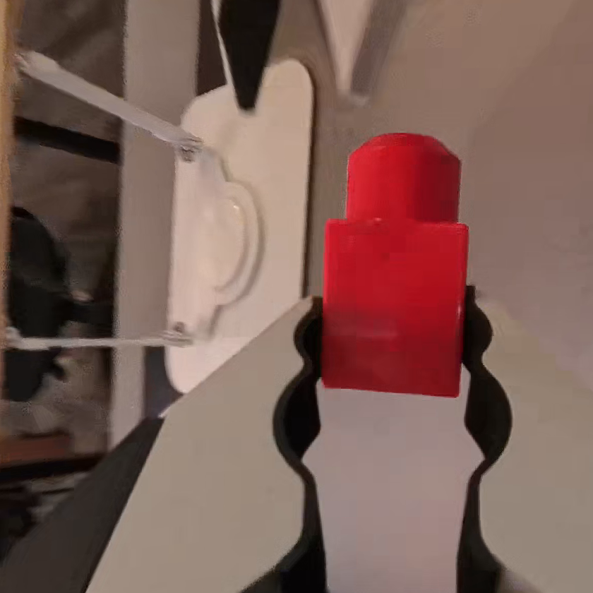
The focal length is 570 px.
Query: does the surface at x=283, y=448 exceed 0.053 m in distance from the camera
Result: yes
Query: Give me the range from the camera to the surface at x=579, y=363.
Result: It's 21.3 cm away.
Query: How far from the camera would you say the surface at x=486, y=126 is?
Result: The camera is 26.2 cm from the surface at x=486, y=126.
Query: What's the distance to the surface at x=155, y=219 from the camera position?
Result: It's 53.0 cm away.
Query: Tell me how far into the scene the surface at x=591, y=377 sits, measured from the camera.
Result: Roughly 20.9 cm from the viewpoint.
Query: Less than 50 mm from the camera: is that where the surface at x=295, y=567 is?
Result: no
